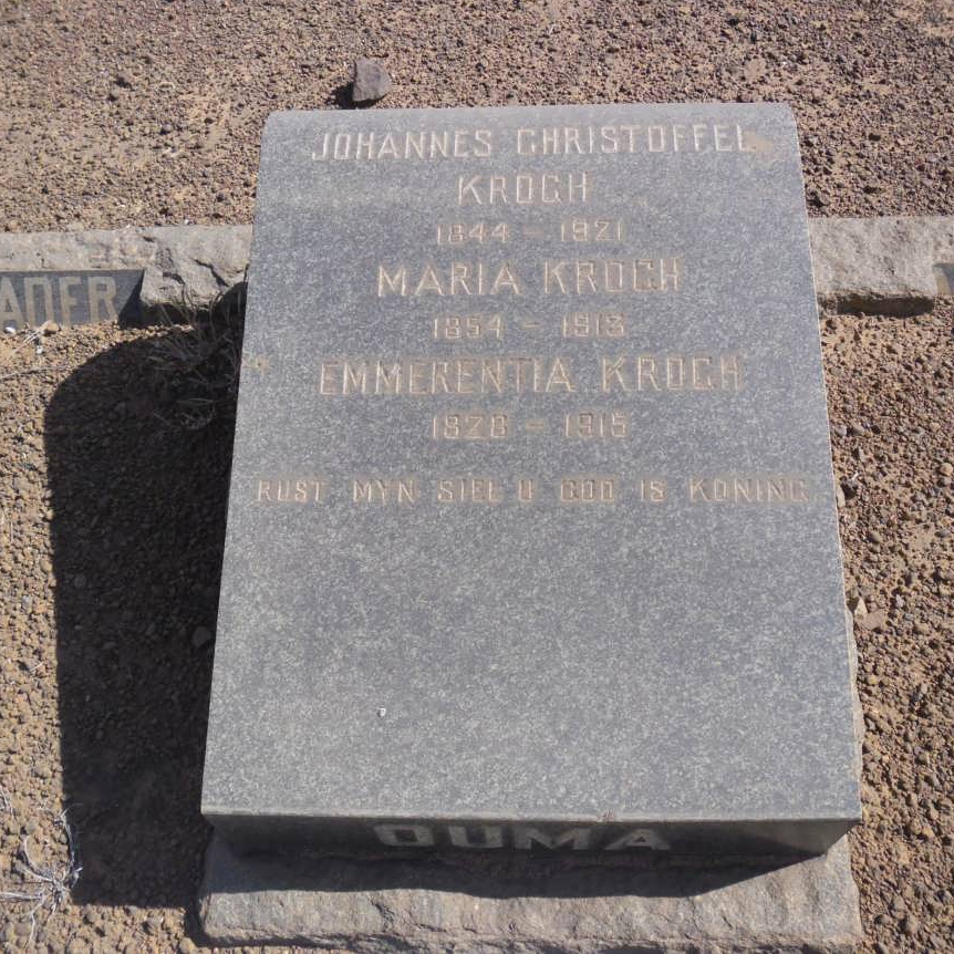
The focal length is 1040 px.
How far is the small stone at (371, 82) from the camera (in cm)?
218.0
